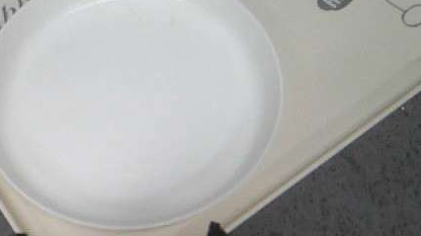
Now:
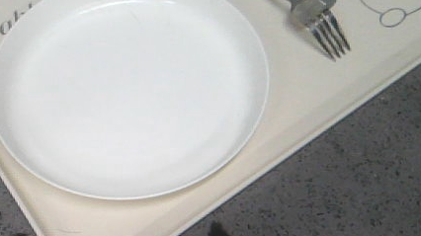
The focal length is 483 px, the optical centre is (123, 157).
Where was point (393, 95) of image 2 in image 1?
[413, 104]
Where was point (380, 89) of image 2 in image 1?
[400, 97]
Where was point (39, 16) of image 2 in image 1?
[30, 14]
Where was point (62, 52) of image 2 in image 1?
[57, 54]
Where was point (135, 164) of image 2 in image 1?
[138, 182]
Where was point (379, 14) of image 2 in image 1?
[402, 11]
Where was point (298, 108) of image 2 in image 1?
[312, 118]
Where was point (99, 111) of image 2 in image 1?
[98, 122]
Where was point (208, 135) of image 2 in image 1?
[215, 150]
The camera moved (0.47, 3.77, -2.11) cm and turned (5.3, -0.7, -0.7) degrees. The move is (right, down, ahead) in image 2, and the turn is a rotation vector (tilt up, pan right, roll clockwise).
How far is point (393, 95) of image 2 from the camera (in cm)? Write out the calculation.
Match in image 1: (413, 104)
Lens distortion: small
Without the rotation = (413, 104) rotated by (-5.3, 0.7, 0.7) degrees = (420, 152)
Shift in y = 152 - 95 = 57 px
Pixels from centre = 152 - 157 = -5 px
Depth = (focal length · move down - pixels from centre · move ahead) / shift = (483 · 3.77 - (-5) · (-2.11)) / 57 = (1820.91 - 10.55) / 57 = 1810.36 / 57 = 31.8 cm
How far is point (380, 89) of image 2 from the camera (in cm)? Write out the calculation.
Match in image 1: (400, 97)
Lens distortion: small
Without the rotation = (400, 97) rotated by (-5.3, 0.7, 0.7) degrees = (406, 145)
Shift in y = 145 - 89 = 56 px
Pixels from centre = 145 - 157 = -12 px
Depth = (focal length · move down - pixels from centre · move ahead) / shift = (483 · 3.77 - (-12) · (-2.11)) / 56 = (1820.91 - 25.32) / 56 = 1795.59 / 56 = 32.1 cm
